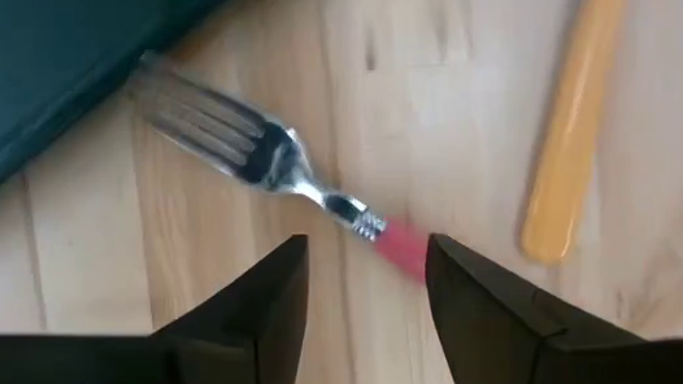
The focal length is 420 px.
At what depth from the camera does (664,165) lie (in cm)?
15.4

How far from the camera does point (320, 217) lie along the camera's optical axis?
157 millimetres

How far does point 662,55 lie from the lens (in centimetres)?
15.0

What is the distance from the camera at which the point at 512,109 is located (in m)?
0.152

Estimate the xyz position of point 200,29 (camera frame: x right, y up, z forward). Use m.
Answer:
(-0.051, 0.059, 0.149)

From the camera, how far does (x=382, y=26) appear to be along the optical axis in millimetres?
150

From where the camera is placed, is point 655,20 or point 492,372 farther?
point 655,20

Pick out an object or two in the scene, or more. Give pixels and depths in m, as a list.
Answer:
- orange-handled spoon (570, 114): 0.148 m
- fork (272, 168): 0.148 m

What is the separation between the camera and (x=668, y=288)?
158 millimetres

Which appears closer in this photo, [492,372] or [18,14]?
[492,372]

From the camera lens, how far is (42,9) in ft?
0.482

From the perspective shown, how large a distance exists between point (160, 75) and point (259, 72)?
34 mm

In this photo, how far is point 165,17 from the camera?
140mm

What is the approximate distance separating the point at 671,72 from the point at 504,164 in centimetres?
6.7

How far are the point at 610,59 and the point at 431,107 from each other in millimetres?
64

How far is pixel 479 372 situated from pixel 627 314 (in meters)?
0.116

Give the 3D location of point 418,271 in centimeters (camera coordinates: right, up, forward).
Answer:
(2.7, -2.9, 15.2)
